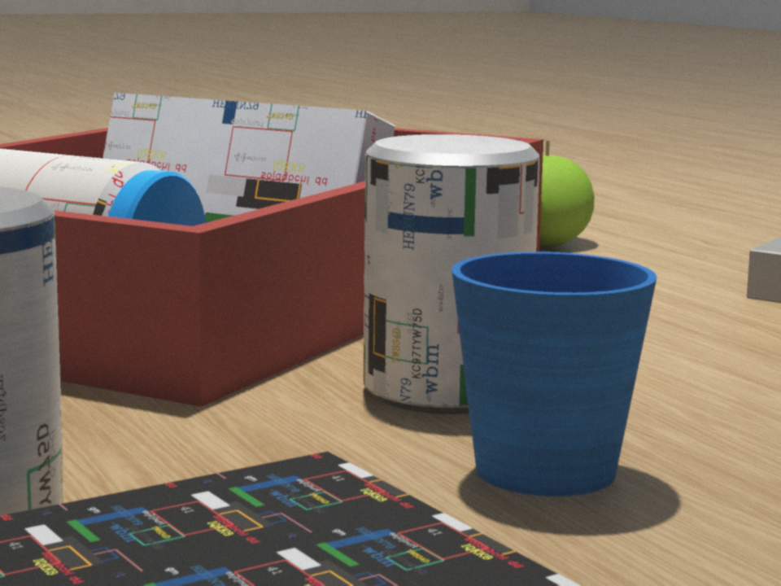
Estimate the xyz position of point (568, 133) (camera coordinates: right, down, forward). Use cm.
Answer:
(19.2, -17.2, 162.8)

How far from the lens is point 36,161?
787 mm

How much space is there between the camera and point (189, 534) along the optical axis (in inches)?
16.87

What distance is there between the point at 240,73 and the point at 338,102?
1.497 feet

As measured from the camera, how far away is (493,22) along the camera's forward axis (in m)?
4.100

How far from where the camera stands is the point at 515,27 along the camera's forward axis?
151.87 inches

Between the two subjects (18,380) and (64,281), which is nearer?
(18,380)

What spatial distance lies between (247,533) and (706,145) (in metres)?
1.192

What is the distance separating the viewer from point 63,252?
0.660m

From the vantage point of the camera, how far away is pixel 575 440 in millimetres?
535

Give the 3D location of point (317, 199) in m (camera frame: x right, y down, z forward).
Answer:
(-0.034, -0.044, 0.711)

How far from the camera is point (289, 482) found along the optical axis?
1.547ft

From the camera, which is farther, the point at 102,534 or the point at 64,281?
the point at 64,281

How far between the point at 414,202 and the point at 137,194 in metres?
0.189

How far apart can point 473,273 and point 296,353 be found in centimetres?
16.2

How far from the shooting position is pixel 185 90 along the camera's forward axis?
2.033 m

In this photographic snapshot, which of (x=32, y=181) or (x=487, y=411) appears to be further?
(x=32, y=181)

